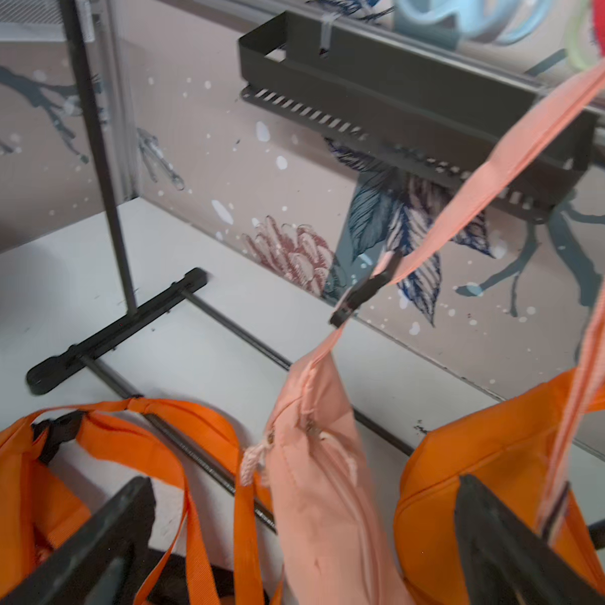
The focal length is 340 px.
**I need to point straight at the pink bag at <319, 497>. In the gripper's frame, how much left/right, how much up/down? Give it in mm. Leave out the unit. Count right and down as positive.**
+12, +185

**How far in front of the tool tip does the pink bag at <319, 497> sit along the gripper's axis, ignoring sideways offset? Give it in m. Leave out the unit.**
0.128

